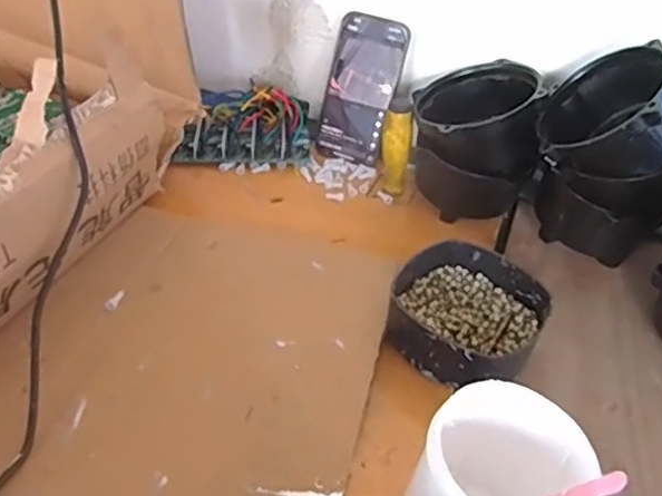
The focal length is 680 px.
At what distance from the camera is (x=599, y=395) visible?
1.862 ft

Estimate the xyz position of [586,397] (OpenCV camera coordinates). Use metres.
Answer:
(0.208, 0.120, 0.565)

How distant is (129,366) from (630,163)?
447mm

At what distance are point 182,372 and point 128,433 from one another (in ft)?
0.196

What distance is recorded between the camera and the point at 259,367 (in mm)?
534

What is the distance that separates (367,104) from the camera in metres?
0.759

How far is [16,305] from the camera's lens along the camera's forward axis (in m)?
0.546

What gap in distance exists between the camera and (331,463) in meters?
0.481

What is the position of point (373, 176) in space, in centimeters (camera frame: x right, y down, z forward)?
(4.9, -8.2, 76.5)

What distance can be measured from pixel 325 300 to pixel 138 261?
174mm

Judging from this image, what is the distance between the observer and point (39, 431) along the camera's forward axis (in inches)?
19.00

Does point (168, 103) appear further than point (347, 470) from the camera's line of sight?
Yes

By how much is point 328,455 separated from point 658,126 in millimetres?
380

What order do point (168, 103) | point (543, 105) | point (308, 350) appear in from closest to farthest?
point (308, 350) < point (543, 105) < point (168, 103)

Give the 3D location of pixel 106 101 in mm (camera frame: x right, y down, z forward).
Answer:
(-188, -123, 559)

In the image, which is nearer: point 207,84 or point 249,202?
point 249,202

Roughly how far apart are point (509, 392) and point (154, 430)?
0.246m

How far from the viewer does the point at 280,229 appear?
26.98 inches

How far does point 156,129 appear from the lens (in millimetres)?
625

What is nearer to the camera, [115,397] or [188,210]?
[115,397]

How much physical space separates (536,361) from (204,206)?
353 millimetres

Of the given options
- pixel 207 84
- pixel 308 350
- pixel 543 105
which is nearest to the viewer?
pixel 308 350

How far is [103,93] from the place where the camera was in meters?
0.556
